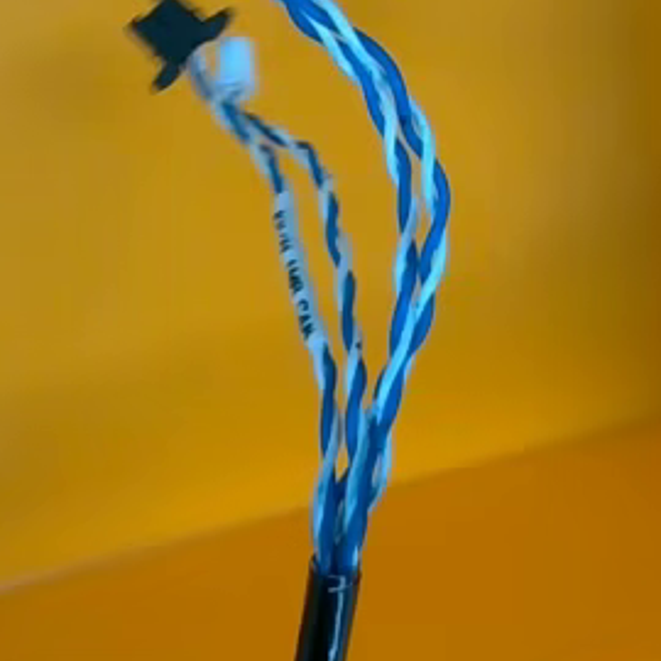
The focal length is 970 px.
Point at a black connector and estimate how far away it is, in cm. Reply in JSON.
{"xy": [179, 30], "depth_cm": 17.6}
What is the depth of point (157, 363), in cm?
20.7
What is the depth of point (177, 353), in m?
0.207
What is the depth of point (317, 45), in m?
0.180
